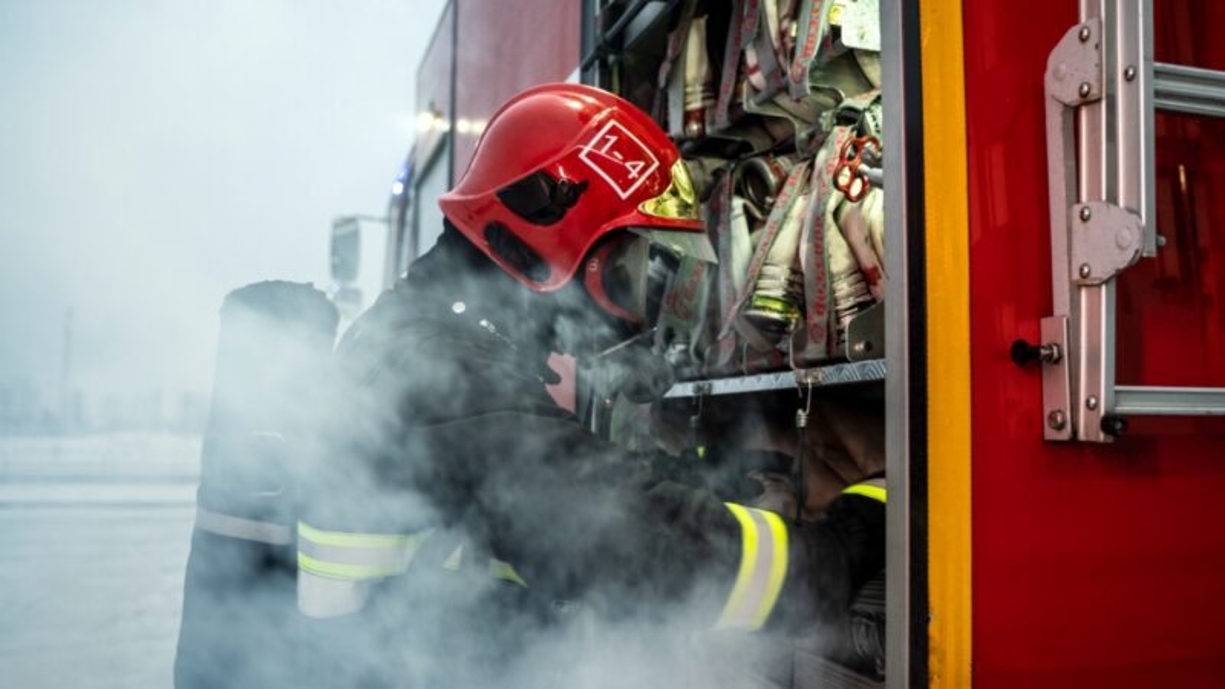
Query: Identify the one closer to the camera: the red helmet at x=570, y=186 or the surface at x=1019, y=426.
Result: The surface at x=1019, y=426.
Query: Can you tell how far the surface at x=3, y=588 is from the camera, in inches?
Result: 44.9in.
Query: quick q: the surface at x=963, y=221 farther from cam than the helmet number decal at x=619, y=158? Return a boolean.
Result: False
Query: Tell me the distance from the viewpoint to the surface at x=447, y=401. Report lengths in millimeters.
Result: 1071mm.
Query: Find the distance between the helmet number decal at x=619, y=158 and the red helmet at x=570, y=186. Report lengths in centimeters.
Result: 7.1cm.
